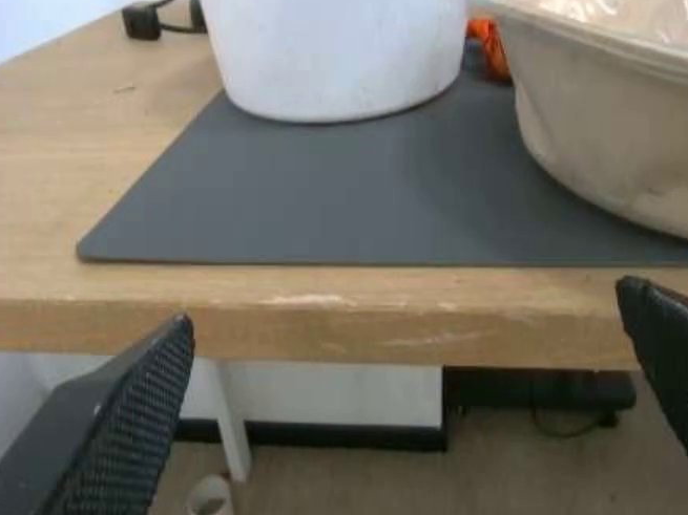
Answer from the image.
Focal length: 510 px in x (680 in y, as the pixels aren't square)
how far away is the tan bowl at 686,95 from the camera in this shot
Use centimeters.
Around 15.9 cm.
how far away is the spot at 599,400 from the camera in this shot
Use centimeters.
Around 118.3 cm.
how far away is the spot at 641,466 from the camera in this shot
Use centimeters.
Around 106.5 cm.
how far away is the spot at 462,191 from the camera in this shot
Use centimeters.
Around 24.9 cm.
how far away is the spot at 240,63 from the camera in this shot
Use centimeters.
Around 33.9 cm.
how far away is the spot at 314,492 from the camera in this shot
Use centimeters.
Around 105.8 cm.
